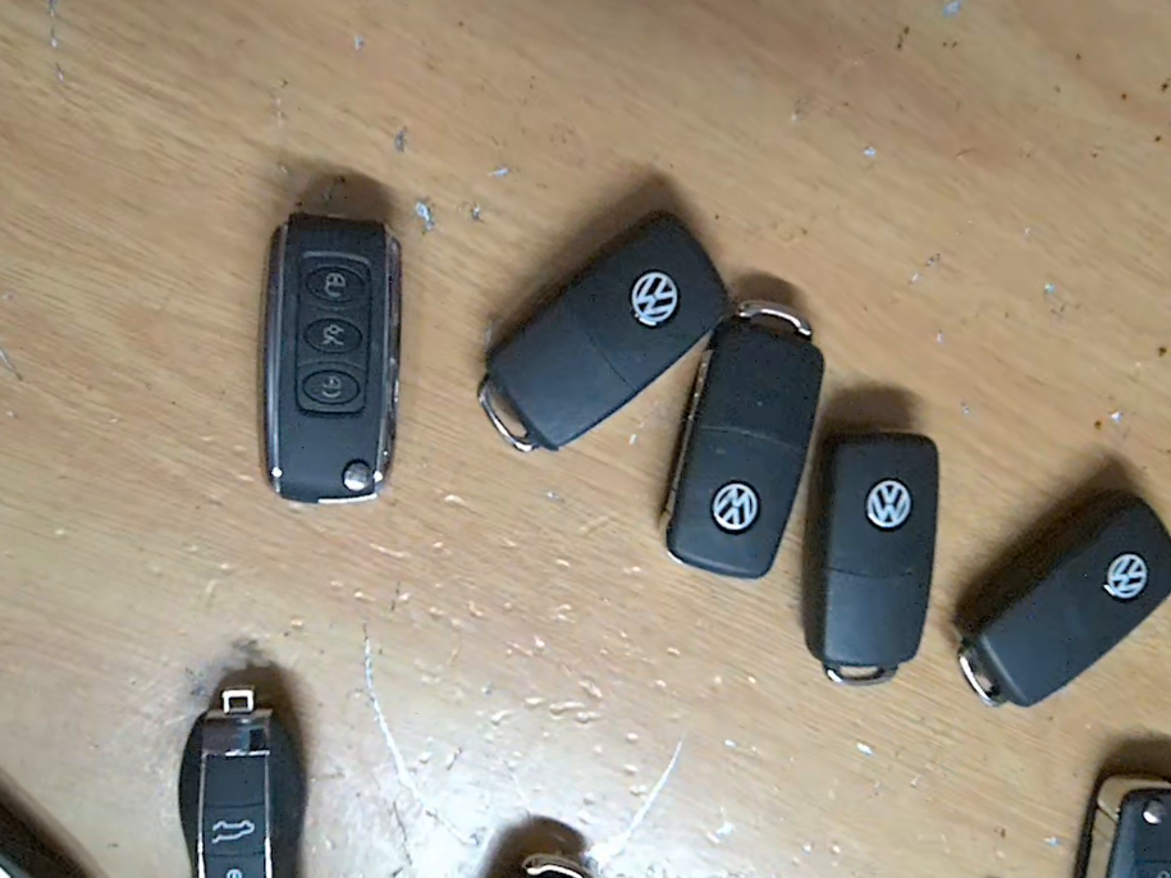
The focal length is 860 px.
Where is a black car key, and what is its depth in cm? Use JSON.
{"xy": [637, 305], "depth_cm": 22.2}
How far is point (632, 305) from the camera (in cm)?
22.2
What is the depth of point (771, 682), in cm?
25.6
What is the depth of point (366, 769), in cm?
24.6
